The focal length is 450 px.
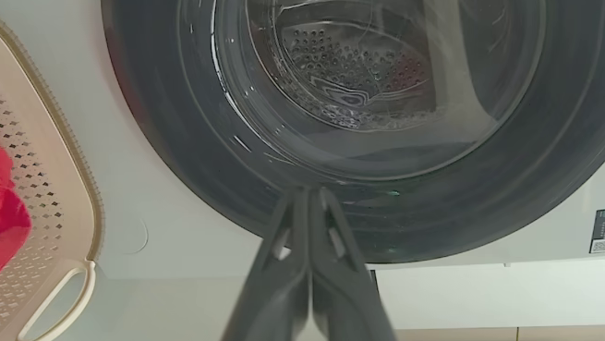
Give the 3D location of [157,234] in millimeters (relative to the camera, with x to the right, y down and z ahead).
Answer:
(-156, 70, 491)

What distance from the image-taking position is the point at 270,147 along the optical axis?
0.429 meters

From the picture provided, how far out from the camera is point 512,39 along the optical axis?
361 mm

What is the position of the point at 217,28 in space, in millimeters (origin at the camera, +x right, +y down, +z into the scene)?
(-70, -117, 369)

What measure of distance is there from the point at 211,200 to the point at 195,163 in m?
0.039

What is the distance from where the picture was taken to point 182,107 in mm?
382

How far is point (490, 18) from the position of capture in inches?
14.15

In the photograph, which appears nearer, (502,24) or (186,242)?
(502,24)

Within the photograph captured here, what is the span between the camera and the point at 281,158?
43.4 cm

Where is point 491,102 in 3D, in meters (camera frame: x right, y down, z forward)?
(0.165, -0.059, 0.389)

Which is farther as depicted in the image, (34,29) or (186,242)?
(186,242)

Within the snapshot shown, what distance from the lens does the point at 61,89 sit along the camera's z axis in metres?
0.398

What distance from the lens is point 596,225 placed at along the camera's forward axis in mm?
472

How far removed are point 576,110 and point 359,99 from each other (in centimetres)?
17.9

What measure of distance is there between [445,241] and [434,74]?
6.42 inches

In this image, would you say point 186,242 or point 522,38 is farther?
point 186,242

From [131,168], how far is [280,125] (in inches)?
6.00

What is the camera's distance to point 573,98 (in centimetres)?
35.4

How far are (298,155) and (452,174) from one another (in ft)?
0.477

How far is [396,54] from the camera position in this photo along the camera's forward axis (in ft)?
1.304
